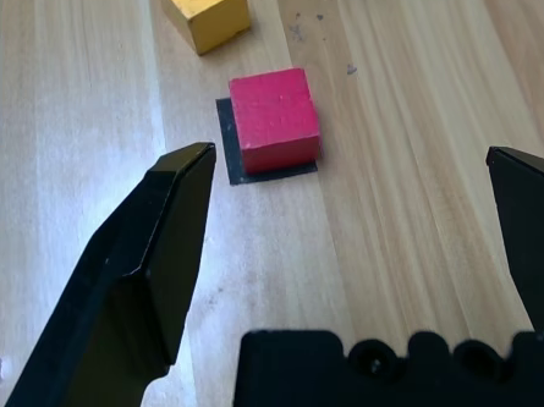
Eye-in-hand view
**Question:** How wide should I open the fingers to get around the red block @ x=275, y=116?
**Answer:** Roughly 1.6 in.

